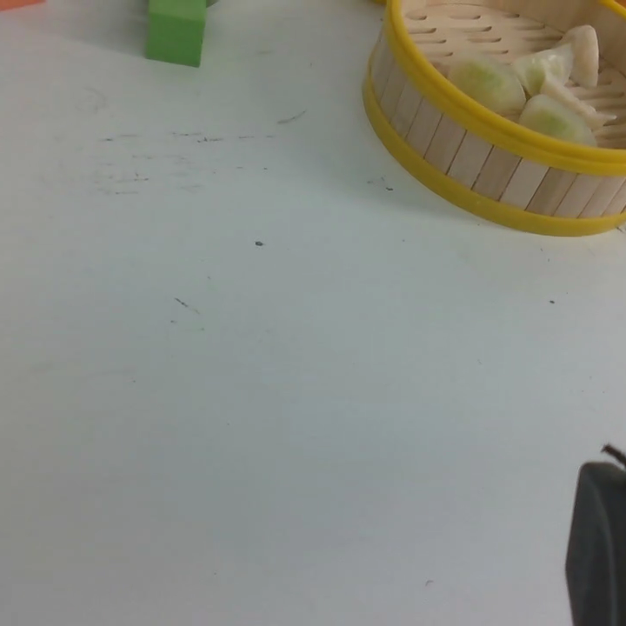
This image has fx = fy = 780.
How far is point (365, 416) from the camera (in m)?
0.386
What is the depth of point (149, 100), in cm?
49.0
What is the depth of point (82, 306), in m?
0.383
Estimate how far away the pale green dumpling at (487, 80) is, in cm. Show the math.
True span: about 5.6 cm
Endpoints: (452, 59), (524, 103)
Apparent span = sqrt((524 - 452)^2 + (103 - 59)^2) = 84 px
Depth = focal length * true span / apparent span = 780 * 5.6 / 84 = 52.0 cm
